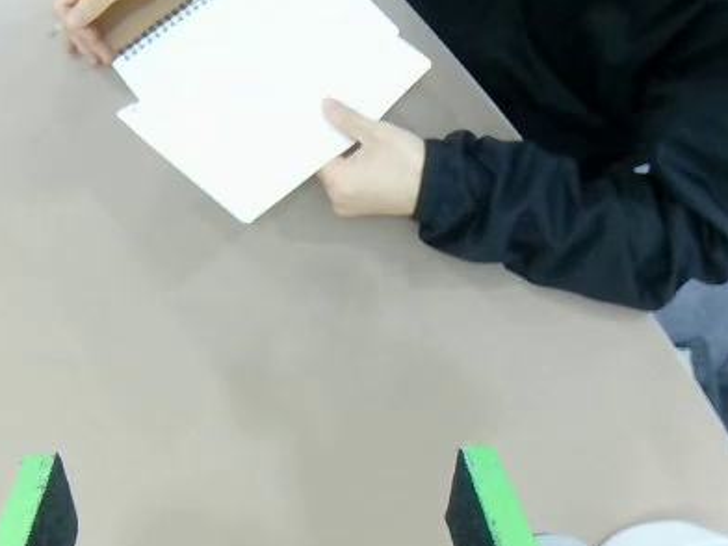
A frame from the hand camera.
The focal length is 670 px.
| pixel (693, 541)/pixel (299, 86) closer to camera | pixel (693, 541) |
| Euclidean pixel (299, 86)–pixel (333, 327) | 20cm |
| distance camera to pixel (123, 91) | 55cm |
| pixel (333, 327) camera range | 52cm |
